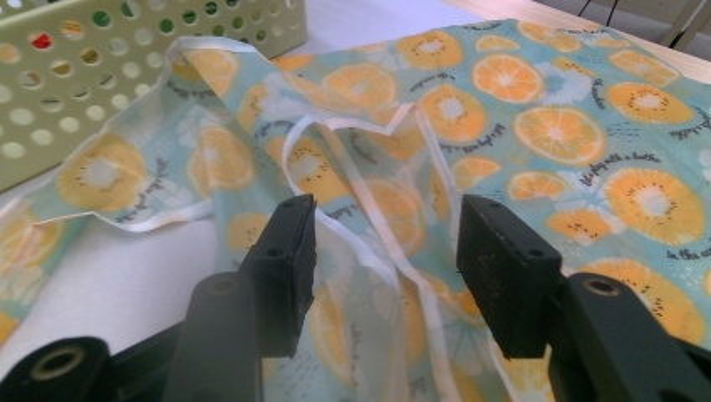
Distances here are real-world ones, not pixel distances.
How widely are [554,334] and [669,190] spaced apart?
0.180m

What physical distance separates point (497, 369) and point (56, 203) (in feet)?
0.707

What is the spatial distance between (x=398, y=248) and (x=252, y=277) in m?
0.109

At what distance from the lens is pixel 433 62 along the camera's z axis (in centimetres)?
25.9

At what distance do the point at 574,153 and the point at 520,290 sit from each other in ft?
0.568

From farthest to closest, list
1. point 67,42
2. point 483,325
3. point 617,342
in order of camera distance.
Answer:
point 67,42, point 483,325, point 617,342

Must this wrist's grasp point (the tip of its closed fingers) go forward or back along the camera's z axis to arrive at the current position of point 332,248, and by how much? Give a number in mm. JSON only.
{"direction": "forward", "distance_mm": 58}

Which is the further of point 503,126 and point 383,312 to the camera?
point 503,126

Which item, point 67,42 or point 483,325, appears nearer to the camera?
point 483,325

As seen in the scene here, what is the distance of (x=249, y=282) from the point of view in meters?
0.069

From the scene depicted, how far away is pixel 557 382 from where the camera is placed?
0.223ft

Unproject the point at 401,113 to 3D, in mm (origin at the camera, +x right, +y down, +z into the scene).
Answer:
(29, -55, 229)

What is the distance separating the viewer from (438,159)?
0.207 metres

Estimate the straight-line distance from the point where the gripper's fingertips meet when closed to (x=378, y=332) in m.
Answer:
0.063

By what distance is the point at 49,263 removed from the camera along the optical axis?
0.176 metres

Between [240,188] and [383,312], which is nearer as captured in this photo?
[383,312]

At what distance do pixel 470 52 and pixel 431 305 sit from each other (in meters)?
0.194

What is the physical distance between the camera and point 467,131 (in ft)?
0.734

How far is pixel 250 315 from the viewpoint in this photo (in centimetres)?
6.1

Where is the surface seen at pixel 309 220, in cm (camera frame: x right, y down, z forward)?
(-1.2, 0.5, 9.5)

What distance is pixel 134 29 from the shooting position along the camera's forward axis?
0.662 feet

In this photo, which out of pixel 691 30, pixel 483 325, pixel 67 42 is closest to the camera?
pixel 483 325

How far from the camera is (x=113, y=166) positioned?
0.643ft

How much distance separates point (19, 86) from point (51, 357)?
0.639 ft

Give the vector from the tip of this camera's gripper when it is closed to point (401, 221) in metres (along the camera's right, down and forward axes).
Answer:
(0.015, 0.004, 0.072)

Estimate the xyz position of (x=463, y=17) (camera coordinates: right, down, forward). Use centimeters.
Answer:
(9.4, -15.8, 31.2)

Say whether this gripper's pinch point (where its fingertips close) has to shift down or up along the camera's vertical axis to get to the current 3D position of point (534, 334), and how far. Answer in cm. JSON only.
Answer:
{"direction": "down", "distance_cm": 2.1}
